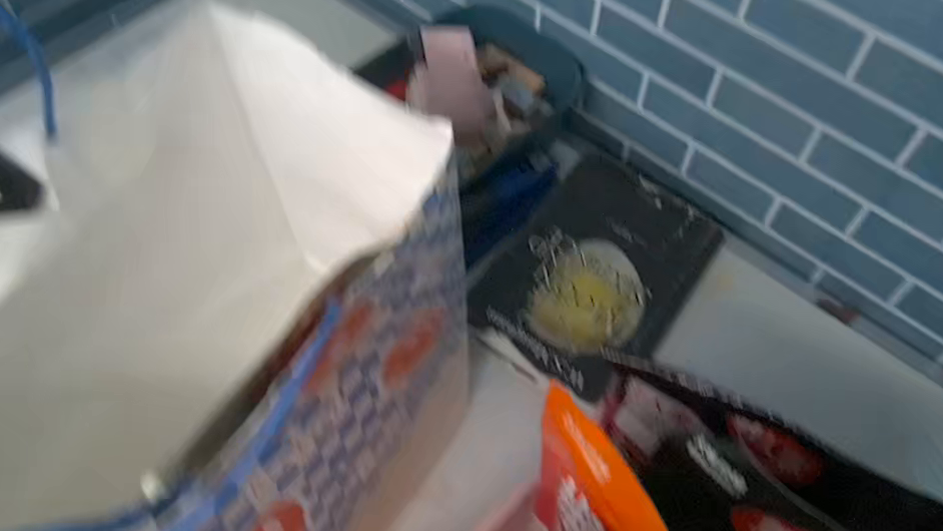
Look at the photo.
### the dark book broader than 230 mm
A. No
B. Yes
A

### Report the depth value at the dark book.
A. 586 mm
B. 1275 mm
A

